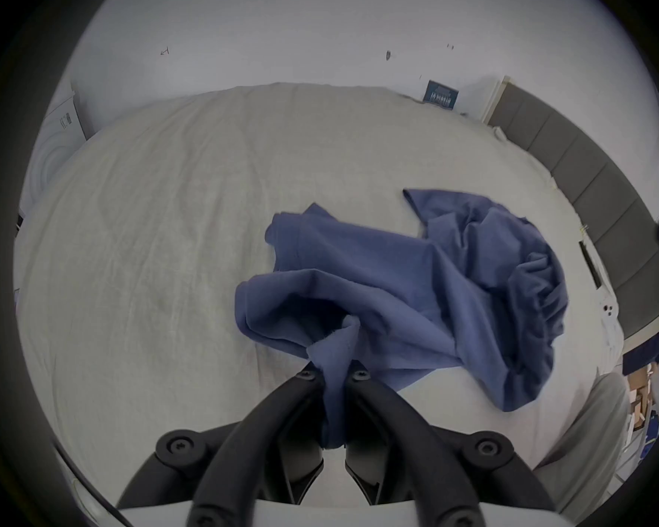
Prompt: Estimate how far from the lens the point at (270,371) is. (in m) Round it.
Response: I'd estimate 0.14 metres.

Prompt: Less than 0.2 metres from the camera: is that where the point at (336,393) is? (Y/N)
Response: Y.

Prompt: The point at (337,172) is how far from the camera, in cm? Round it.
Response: The camera is 27 centimetres from the point at (337,172).

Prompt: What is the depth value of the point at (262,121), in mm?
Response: The camera is 344 millimetres from the point at (262,121).

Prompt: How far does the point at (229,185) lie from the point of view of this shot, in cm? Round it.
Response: I'd say 23 centimetres.

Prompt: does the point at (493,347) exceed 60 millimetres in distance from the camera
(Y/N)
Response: Y.

